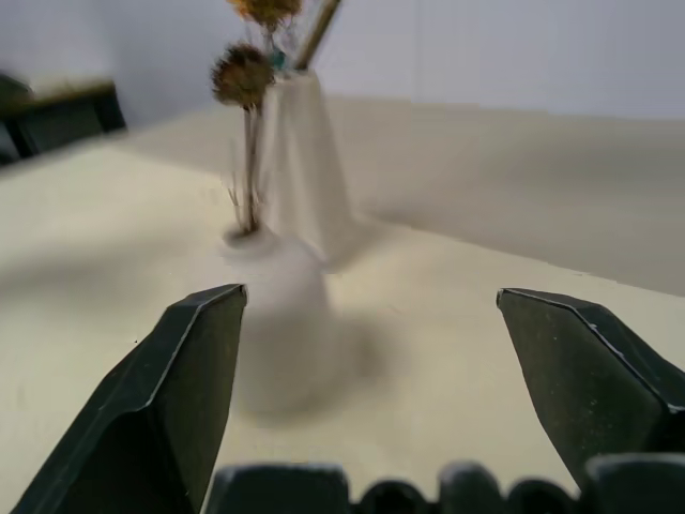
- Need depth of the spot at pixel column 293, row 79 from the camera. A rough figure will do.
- ~27cm
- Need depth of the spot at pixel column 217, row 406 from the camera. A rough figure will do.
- ~8cm
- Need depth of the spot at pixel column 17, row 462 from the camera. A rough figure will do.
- ~22cm
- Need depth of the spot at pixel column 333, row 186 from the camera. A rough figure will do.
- ~32cm
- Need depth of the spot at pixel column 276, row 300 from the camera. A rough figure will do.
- ~19cm
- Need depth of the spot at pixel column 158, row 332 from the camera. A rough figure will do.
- ~7cm
